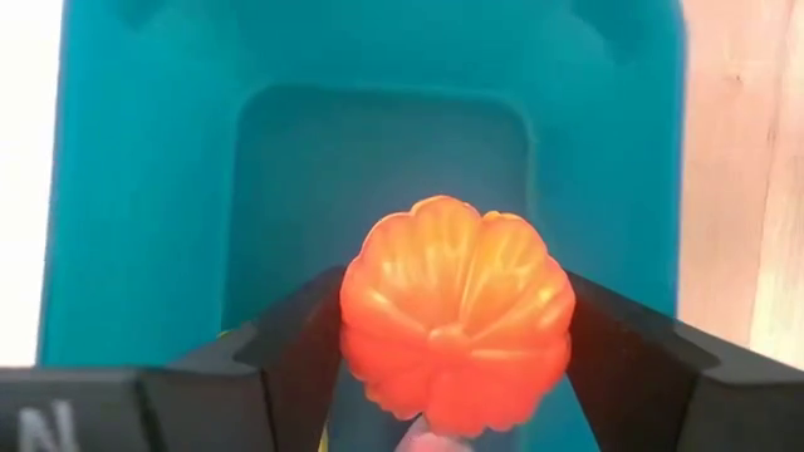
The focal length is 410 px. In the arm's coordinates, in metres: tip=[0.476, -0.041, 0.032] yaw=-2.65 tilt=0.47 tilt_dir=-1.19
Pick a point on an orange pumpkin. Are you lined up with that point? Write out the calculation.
Orange pumpkin: pixel (459, 295)
Spot straight below the gripper: (439, 295)
Error right in the picture ≈ 0.000 m
Error up in the picture ≈ 0.001 m
Picture right, in the arm's axes = (cos(yaw), sin(yaw)) = (cos(-2.65), sin(-2.65)) = (-0.882, -0.472)
Picture up, in the arm's axes = (-sin(yaw), cos(yaw)) = (0.472, -0.882)
Move = error right × picture right + error up × picture up = 0.000 × (-0.882, -0.472) + 0.001 × (0.472, -0.882) = (0.000, -0.001) m
Goal = tip + move = (0.476, -0.041) + (0.000, -0.001) = (0.476, -0.042) m
Distance to move = √(0.000² + (-0.001)²) = 0.001 m
Lined up (within 0.02 m)? 0.001 < 0.02, so yes
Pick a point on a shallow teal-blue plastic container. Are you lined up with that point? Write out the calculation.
Shallow teal-blue plastic container: pixel (269, 118)
Spot straight below the gripper: (439, 295)
Error right in the picture ≈ -0.055 m
Error up in the picture ≈ 0.060 m
Picture right, in the arm's axes = (cos(yaw), sin(yaw)) = (cos(-2.65), sin(-2.65)) = (-0.882, -0.472)
Picture up, in the arm's axes = (-sin(yaw), cos(yaw)) = (0.472, -0.882)
Move = error right × picture right + error up × picture up = -0.055 × (-0.882, -0.472) + 0.060 × (0.472, -0.882) = (0.077, -0.027) m
Goal = tip + move = (0.476, -0.041) + (0.077, -0.027) = (0.553, -0.068) m
Distance to move = √(0.077² + (-0.027)²) = 0.082 m
Lined up (within 0.02 m)? 0.082 ≥ 0.02, so no
